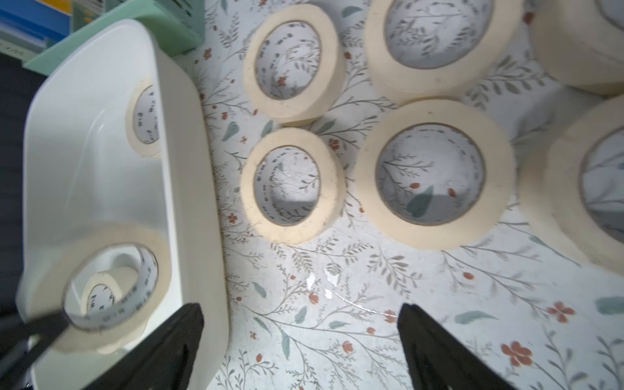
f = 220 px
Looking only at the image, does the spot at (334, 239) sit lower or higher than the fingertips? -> higher
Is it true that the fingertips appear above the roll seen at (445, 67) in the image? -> no
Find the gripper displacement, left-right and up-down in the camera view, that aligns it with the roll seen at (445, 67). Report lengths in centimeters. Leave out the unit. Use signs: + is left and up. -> (-11.8, 9.3)
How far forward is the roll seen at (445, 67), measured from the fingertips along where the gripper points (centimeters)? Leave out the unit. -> 14.5
